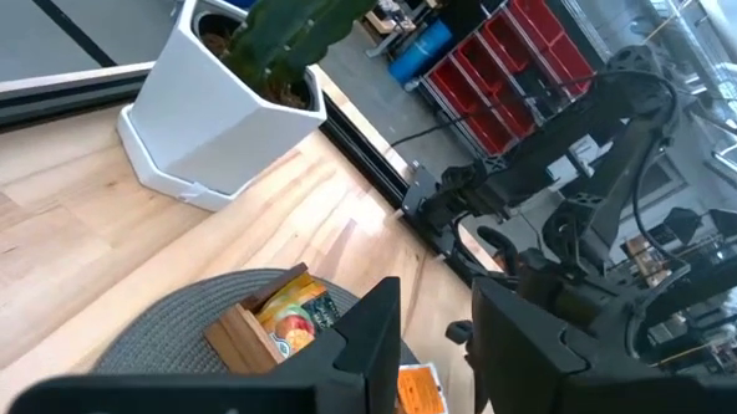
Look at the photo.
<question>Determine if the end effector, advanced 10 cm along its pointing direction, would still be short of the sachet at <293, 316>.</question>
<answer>yep</answer>
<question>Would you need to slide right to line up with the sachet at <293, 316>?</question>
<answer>nope</answer>
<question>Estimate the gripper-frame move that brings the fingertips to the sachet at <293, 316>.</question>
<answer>left 9.7 cm, down 12.0 cm and forward 17.9 cm</answer>
